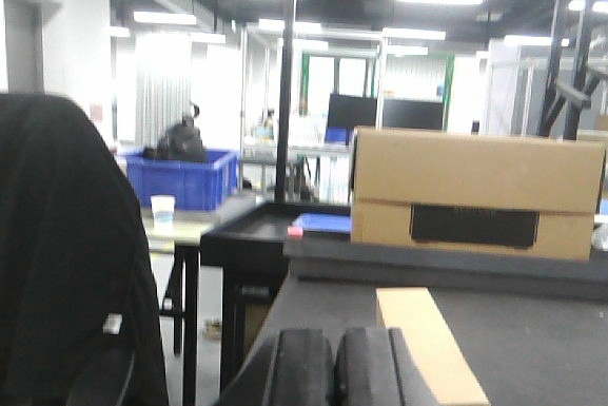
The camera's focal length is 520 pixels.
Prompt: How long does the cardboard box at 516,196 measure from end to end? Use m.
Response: 0.46

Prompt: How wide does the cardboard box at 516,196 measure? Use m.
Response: 0.23

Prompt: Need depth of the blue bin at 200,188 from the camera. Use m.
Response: 1.73

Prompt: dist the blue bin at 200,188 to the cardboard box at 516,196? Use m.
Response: 1.06

